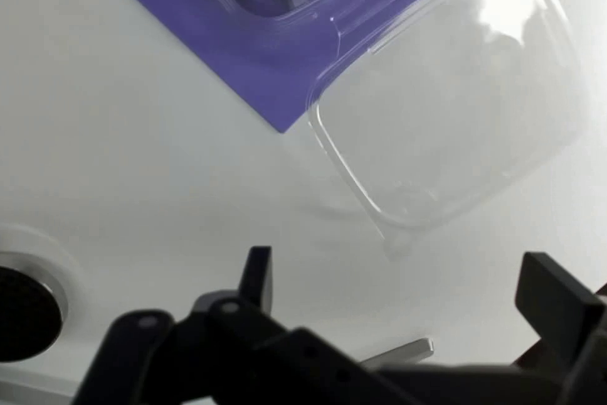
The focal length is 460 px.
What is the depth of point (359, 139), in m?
0.37
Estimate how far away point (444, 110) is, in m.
0.37
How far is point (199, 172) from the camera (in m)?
0.35
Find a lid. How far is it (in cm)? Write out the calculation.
Location: (448, 106)
Opposite edges: (336, 167), (564, 20)
Apparent span = sqrt((564 - 336)^2 + (167 - 20)^2) = 271 px
Physical span ≈ 20.9 cm
Distance = focal length * physical span / apparent span = 460 * 20.9 / 271 = 35.5 cm
